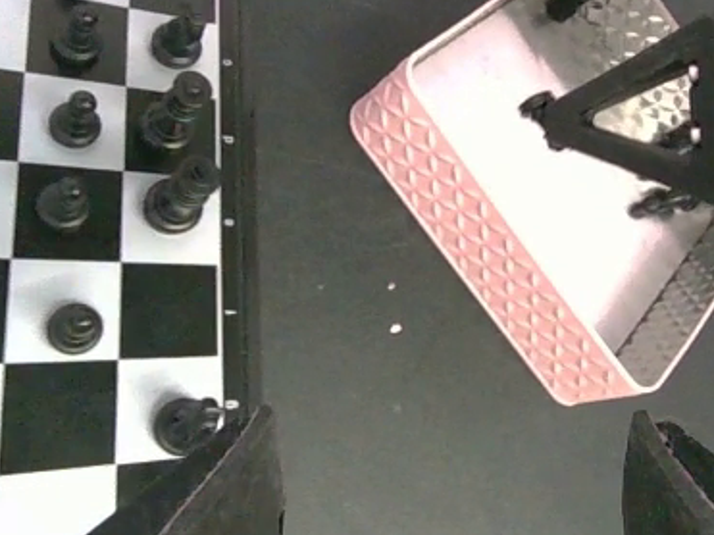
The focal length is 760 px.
From the look of it, point x=420, y=474 is 30.6 centimetres from the camera.
For point x=31, y=358 versus point x=295, y=137, the deeper object is point x=295, y=137.
From the viewpoint of this photo, point x=457, y=433 is 31.7 centimetres away.
In terms of distance to the camera, between point x=45, y=143 and point x=499, y=131 the larger belongs to point x=499, y=131.
The camera depth at point x=547, y=403 is 34.0 centimetres.
Point x=457, y=433 and point x=45, y=143 are 19.0 centimetres apart.
